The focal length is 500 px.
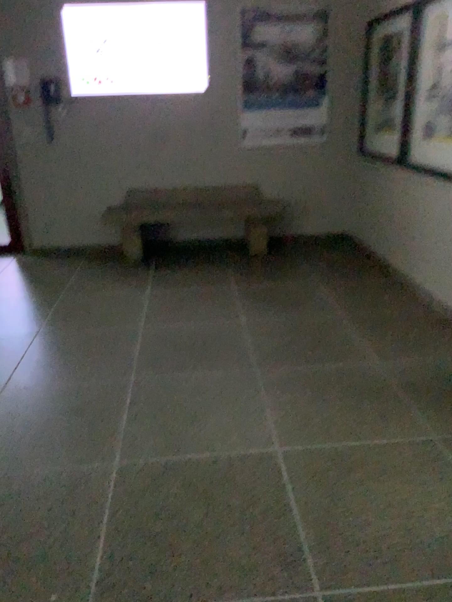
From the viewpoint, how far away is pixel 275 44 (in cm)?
457

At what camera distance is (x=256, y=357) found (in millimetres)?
2822

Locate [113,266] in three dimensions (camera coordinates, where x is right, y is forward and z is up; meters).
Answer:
(-0.99, 4.41, 0.25)

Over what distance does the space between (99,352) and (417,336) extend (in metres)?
1.89

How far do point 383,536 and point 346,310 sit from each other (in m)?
1.88

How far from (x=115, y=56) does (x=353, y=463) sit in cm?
402

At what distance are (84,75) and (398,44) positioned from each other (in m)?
2.69

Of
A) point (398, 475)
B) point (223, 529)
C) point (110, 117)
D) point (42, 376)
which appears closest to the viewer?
point (223, 529)

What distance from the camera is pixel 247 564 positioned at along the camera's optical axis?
5.19ft

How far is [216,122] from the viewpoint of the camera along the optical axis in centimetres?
478

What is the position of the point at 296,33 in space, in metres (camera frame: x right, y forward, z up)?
(0.65, 4.56, 2.39)

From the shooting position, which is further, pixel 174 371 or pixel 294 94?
pixel 294 94

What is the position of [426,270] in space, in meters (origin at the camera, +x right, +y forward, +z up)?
(1.45, 3.61, 0.17)

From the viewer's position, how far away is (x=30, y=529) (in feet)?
5.74

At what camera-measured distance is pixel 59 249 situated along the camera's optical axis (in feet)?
16.2

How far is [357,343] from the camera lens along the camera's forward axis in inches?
115

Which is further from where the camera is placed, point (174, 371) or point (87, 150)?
point (87, 150)

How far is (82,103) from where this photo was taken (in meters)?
4.64

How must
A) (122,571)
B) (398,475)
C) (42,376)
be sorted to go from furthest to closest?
(42,376) > (398,475) > (122,571)

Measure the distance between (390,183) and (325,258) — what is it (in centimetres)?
84

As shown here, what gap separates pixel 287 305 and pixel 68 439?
1801 mm

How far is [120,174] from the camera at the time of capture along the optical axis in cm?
489

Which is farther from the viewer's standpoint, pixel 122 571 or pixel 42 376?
pixel 42 376
